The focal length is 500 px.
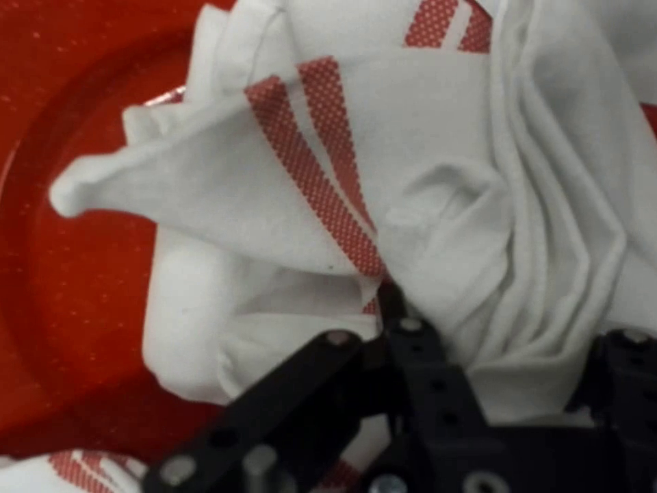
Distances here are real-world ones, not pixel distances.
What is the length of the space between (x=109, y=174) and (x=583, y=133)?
13.0 centimetres

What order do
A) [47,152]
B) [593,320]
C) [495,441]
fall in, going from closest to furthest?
[495,441] → [593,320] → [47,152]

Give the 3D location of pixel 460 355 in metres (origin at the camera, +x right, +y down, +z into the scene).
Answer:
(0.034, 0.028, 0.129)

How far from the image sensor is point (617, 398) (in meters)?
0.090

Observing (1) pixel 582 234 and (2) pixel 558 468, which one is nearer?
(2) pixel 558 468

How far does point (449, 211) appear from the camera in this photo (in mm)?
137

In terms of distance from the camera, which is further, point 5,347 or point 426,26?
point 5,347

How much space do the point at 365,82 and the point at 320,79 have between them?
1.3cm

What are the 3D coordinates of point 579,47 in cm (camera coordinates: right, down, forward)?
(6.5, -5.2, 12.8)

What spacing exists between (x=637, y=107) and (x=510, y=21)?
0.141 ft

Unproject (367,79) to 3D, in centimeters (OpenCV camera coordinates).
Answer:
(1.1, -4.7, 13.9)

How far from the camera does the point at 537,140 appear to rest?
0.430 feet

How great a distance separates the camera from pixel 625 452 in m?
0.076

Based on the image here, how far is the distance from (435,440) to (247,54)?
12.1cm

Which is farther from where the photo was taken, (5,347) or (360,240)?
(5,347)

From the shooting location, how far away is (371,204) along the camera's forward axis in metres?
0.148

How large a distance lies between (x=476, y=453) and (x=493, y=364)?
0.166ft

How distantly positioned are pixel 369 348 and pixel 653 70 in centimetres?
16.4

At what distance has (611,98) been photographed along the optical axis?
13.3cm

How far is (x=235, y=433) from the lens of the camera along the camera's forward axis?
91 millimetres

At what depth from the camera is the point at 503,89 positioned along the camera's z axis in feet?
0.433

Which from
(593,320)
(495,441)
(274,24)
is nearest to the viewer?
(495,441)

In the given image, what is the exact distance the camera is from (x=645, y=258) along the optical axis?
0.135 meters
